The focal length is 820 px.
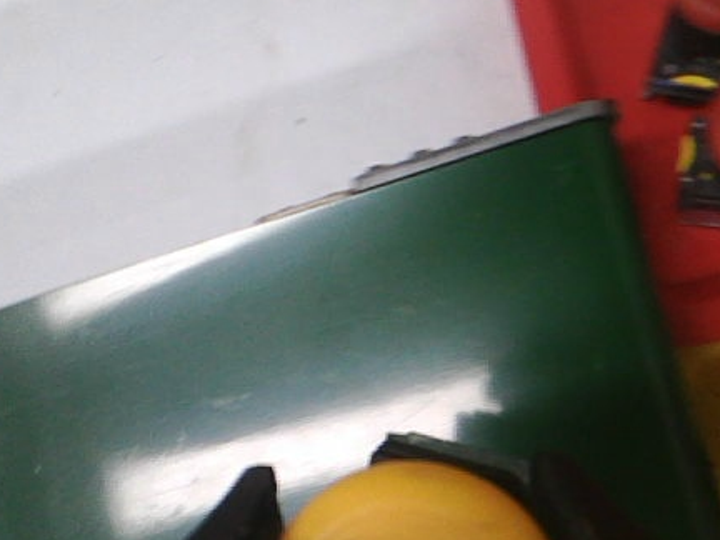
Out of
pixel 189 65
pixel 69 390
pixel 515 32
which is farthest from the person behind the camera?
pixel 189 65

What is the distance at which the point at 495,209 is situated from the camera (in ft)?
0.793

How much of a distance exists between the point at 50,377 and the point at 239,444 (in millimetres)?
66

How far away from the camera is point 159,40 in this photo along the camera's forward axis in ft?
1.177

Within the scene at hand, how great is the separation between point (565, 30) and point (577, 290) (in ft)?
0.378

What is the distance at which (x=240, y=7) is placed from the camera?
13.88 inches

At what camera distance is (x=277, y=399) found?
0.816 ft

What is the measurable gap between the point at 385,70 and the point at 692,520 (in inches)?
8.05

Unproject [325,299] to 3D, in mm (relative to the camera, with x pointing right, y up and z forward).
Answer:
(-10, -9, 250)

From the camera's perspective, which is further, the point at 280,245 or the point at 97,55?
the point at 97,55

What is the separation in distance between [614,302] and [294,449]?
0.339ft

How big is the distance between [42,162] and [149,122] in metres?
0.050

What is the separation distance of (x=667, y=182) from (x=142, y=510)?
212mm

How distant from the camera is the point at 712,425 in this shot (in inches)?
10.93

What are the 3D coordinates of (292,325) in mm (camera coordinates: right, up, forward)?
(-21, -17, 251)

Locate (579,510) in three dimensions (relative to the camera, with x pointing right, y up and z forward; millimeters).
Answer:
(25, -28, 92)

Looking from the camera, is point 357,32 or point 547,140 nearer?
point 547,140

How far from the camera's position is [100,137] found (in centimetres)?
35.8

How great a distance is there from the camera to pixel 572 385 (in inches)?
9.03

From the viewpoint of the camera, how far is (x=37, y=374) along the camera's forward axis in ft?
0.875

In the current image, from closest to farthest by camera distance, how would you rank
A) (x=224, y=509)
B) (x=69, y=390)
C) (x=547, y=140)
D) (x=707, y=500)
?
(x=224, y=509) → (x=707, y=500) → (x=547, y=140) → (x=69, y=390)

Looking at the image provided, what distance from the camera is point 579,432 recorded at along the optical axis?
22.7cm

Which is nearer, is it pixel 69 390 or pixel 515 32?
pixel 69 390
